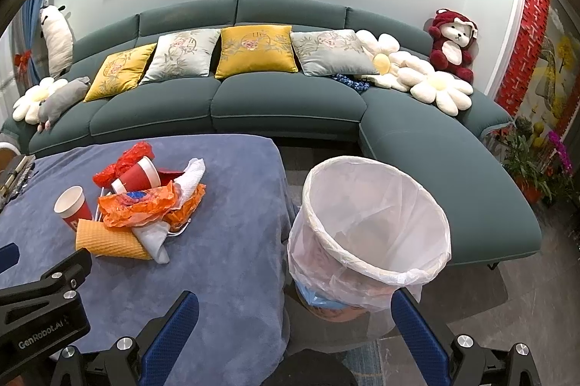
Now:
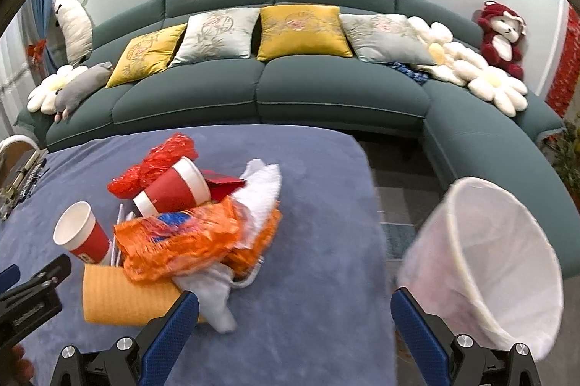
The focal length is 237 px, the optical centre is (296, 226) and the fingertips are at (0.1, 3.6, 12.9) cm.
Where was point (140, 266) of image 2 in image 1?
[113, 218]
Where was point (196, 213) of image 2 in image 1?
[151, 192]
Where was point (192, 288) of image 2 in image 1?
[143, 234]
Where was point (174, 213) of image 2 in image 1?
[136, 191]
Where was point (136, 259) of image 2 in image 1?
[111, 215]
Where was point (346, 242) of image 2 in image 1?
[249, 209]
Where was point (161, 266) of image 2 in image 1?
[126, 219]
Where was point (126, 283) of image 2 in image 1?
[104, 229]
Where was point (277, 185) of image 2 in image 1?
[201, 172]
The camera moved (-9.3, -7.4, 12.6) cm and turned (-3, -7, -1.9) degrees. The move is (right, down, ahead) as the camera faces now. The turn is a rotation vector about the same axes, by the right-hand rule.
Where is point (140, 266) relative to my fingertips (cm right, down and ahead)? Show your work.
In image 1: (113, 218)
Lens distortion: too large to triangulate
Depth by eye ≈ 18.9 cm
Right of the camera ≈ -14.9 cm
Down from the camera ≈ 3.8 cm
From the fingertips = (right, down, depth) − fingertips = (-14.9, 3.8, 18.9) − (0.1, 3.6, 12.9) = (-15.0, 0.2, 6.0) cm
Would the fingertips close on that exact spot? no
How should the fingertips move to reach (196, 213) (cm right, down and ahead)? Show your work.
In image 1: (151, 192)
Lens distortion: too large to triangulate
Depth by eye ≈ 26.2 cm
Right of the camera ≈ -11.7 cm
Down from the camera ≈ -1.5 cm
From the fingertips = (right, down, depth) − fingertips = (-11.7, -1.5, 26.2) − (0.1, 3.6, 12.9) = (-11.8, -5.1, 13.3) cm
Would the fingertips close on that exact spot? no
